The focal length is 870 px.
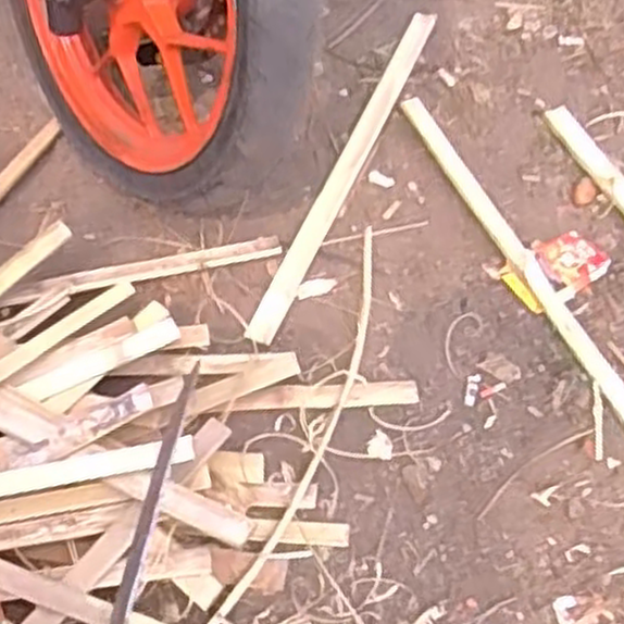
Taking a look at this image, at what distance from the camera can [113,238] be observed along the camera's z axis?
3.287ft

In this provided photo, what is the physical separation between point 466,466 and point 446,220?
0.994 feet

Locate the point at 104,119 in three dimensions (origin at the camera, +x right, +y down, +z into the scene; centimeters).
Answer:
(-23.6, -22.0, 98.5)

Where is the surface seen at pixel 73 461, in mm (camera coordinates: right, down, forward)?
(-211, 132, 757)

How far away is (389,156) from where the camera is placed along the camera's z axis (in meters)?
1.072

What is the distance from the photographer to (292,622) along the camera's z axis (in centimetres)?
77.0

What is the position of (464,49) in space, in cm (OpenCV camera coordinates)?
(20.1, -34.7, 118.2)

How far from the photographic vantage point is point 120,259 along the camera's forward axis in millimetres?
975

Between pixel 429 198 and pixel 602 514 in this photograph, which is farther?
pixel 429 198

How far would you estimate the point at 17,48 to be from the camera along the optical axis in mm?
1156

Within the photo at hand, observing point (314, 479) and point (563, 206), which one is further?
point (563, 206)

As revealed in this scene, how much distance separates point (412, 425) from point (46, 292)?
0.408 meters

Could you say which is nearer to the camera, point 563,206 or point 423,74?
point 563,206

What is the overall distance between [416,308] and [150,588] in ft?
1.325

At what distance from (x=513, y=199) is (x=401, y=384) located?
0.293 m

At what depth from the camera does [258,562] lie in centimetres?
79.1

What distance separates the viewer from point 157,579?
740mm

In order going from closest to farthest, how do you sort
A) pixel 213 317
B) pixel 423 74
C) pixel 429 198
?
1. pixel 213 317
2. pixel 429 198
3. pixel 423 74

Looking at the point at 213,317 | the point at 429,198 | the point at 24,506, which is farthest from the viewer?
the point at 429,198

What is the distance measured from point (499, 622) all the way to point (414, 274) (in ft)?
1.232

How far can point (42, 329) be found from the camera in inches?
34.03

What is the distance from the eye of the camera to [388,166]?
1.063 metres

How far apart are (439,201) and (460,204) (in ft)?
0.079
